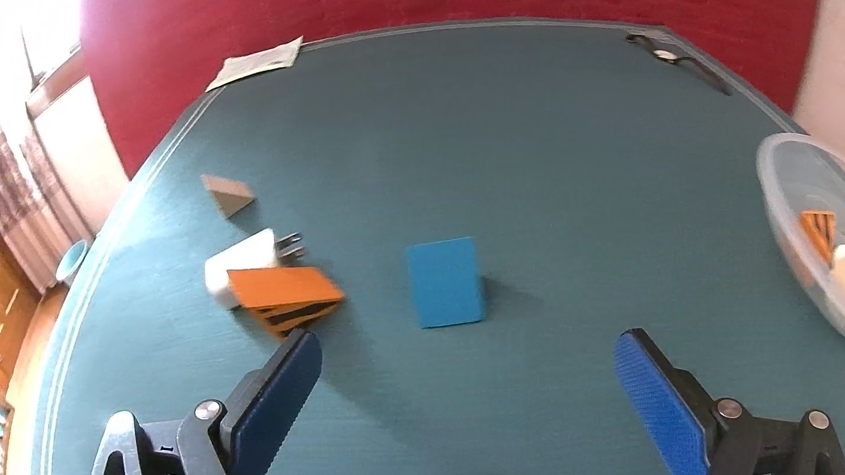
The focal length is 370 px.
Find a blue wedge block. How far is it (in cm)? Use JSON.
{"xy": [448, 284], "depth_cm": 15.7}
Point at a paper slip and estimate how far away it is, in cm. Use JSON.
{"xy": [256, 65], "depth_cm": 41.4}
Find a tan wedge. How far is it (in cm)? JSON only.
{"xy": [229, 193], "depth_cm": 20.5}
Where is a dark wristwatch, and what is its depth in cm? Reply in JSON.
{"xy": [677, 56], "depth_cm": 39.2}
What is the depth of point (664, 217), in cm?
20.2
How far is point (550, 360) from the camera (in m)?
0.14
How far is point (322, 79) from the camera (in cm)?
36.1
